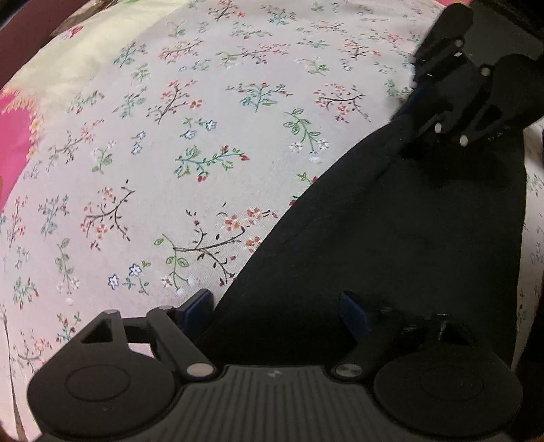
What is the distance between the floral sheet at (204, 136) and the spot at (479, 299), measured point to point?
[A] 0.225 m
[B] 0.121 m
[A]
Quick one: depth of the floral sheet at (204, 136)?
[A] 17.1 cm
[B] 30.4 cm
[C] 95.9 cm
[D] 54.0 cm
[A]
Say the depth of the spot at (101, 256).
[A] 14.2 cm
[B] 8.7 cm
[A]
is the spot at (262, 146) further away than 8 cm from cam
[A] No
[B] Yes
[B]
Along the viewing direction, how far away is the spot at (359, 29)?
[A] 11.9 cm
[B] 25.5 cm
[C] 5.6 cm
[B]
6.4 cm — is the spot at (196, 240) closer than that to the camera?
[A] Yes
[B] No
[B]
